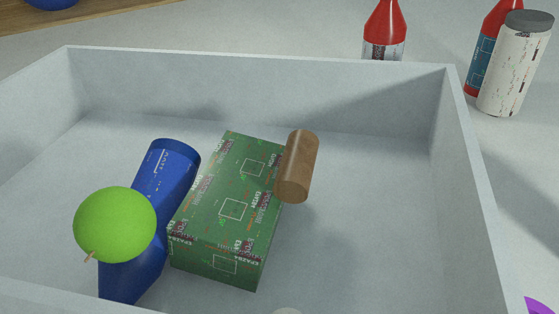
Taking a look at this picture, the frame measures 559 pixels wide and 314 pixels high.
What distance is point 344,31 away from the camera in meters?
0.909

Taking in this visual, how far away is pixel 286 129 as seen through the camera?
22.73 inches

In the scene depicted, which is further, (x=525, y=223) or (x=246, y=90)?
(x=246, y=90)

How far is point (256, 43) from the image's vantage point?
2.869ft

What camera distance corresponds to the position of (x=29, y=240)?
16.74 inches

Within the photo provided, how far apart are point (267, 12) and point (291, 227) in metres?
0.816

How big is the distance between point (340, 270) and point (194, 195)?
168 millimetres

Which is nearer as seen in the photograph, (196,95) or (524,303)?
(524,303)

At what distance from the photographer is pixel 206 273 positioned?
1.162ft

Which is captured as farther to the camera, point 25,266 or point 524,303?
point 25,266

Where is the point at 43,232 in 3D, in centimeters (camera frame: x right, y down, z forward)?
(-28.4, 9.1, 43.4)

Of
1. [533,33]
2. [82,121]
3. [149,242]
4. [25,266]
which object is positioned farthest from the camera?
[82,121]

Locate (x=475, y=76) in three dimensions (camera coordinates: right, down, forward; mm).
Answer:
(333, -138, 613)

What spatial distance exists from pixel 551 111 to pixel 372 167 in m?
0.336

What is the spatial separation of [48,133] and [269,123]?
0.350m

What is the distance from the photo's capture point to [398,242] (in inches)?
15.57

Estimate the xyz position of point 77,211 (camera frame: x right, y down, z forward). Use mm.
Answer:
(-162, 44, 289)

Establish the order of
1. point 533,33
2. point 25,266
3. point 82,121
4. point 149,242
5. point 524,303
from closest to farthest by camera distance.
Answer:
1. point 524,303
2. point 149,242
3. point 25,266
4. point 533,33
5. point 82,121

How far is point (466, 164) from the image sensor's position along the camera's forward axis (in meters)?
0.327

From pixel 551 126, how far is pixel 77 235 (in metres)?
0.643

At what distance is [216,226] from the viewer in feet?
1.089

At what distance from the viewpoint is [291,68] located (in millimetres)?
514

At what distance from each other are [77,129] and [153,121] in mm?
128
